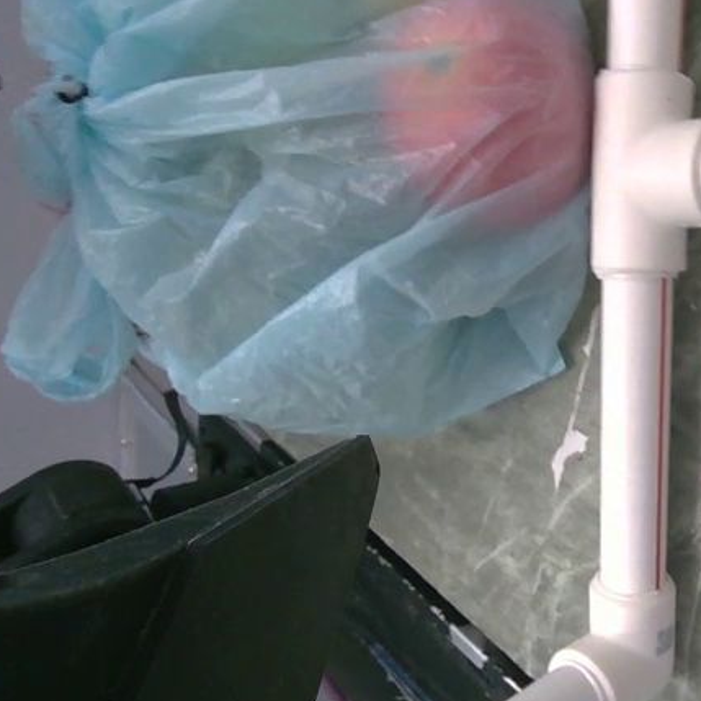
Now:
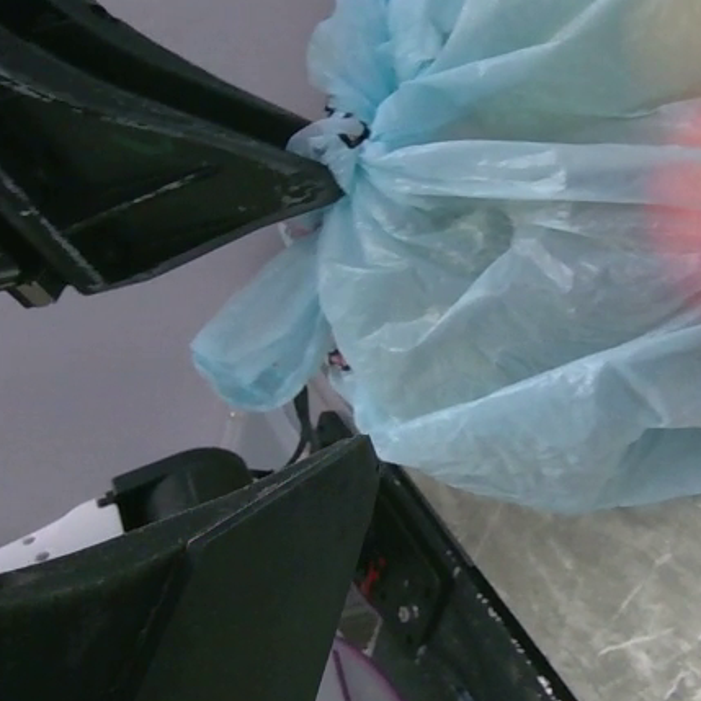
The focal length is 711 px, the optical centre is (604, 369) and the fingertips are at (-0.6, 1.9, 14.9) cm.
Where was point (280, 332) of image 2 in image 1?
[75, 315]
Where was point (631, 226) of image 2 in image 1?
[357, 137]
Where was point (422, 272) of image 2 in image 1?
[177, 219]
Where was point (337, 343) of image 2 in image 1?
[123, 310]
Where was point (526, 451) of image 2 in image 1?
[321, 371]
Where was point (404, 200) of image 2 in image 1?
[141, 152]
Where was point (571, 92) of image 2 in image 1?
[278, 21]
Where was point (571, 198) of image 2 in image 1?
[290, 119]
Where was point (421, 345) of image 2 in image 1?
[194, 289]
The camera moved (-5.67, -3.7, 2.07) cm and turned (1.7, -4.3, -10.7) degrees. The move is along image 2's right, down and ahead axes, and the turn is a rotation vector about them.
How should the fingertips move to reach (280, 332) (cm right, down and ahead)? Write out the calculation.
Same point in image 1: (75, 315)
Lens distortion: small
Without the rotation = (75, 315) rotated by (-1.7, 4.3, 10.7) degrees = (171, 251)
Disparity in x = 171 - 280 = -109 px
Pixels from centre = 171 - 604 = -433 px
Depth = (focal length · move right - pixels from centre · move ahead) / disparity = (711 · (-5.67) - (-433) · 2.07) / (-109) = (-4031.37 - (-896.31)) / (-109) = -3135.06 / (-109) = 28.8 cm
Right of the camera = (x - centre x) · depth / focal length = (280 - 604) · 28.8 / 711 = -13.1 cm
Down from the camera = (y - centre y) · depth / focal length = (332 - 369) · 28.8 / 711 = -1.5 cm
Offset = (right, down, depth) - fingertips = (-13.1, -1.5, 28.8) - (-0.6, 1.9, 14.9) = (-12.5, -3.4, 13.9) cm
Is that point where the fingertips would close? no
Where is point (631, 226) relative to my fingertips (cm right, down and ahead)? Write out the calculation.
Same point in image 1: (357, 137)
Lens distortion: small
Without the rotation = (357, 137) rotated by (-1.7, 4.3, 10.7) degrees = (461, 129)
Disparity in x = 461 - 631 = -170 px
Pixels from centre = 461 - 604 = -143 px
Depth = (focal length · move right - pixels from centre · move ahead) / disparity = (711 · (-5.67) - (-143) · 2.07) / (-170) = (-4031.37 - (-296.01)) / (-170) = -3735.36 / (-170) = 22.0 cm
Right of the camera = (x - centre x) · depth / focal length = (631 - 604) · 22.0 / 711 = 0.8 cm
Down from the camera = (y - centre y) · depth / focal length = (226 - 369) · 22.0 / 711 = -4.4 cm
Offset = (right, down, depth) - fingertips = (0.8, -4.4, 22.0) - (-0.6, 1.9, 14.9) = (1.4, -6.3, 7.1) cm
Is that point where the fingertips would close? no
